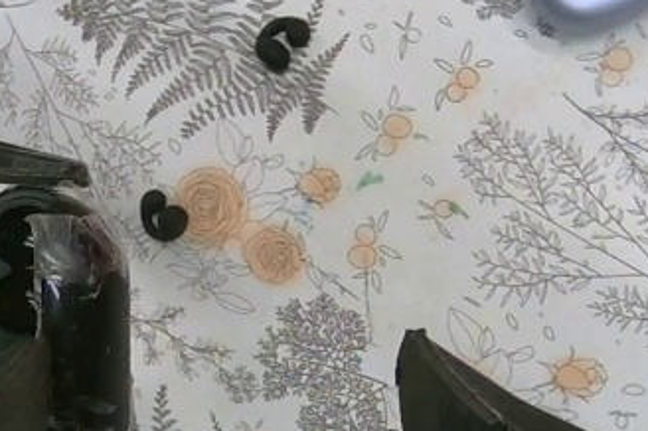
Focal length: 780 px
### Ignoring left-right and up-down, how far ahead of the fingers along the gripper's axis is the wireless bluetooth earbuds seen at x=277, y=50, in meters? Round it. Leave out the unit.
0.22

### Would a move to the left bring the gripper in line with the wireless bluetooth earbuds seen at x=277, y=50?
No

